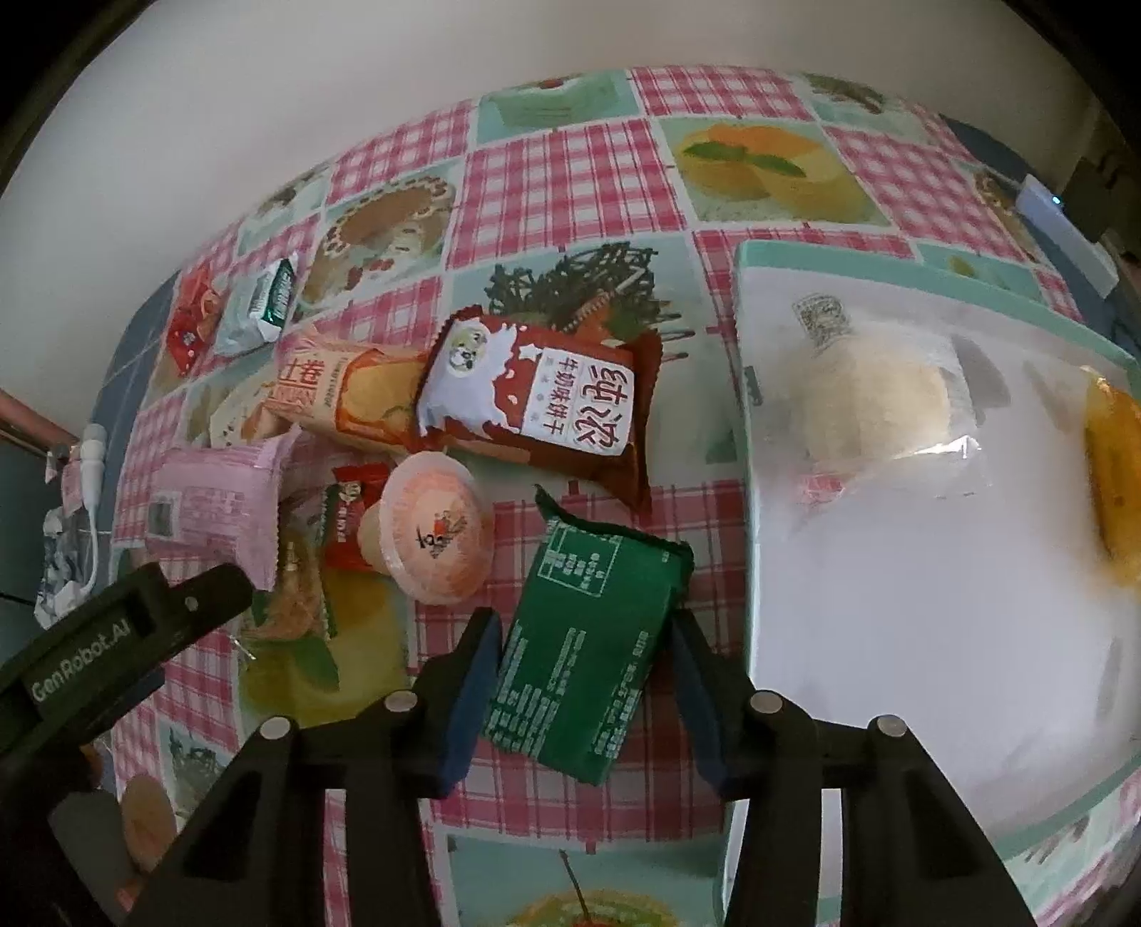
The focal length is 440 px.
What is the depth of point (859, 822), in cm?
4.8
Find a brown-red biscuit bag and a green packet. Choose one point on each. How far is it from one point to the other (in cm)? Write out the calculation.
Brown-red biscuit bag: at (540, 397), depth ~ 12.6 cm
Green packet: at (600, 590), depth ~ 11.0 cm
Difference in the image plane ~ 5.6 cm
Depth difference = 12.6 - 11.0 = 1.6 cm
Distance = sqrt(difference in the image plane**2 + depth difference**2) = sqrt(5.6**2 + 1.6**2) = 5.8 cm
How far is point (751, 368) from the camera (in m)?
0.115
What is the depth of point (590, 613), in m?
0.109
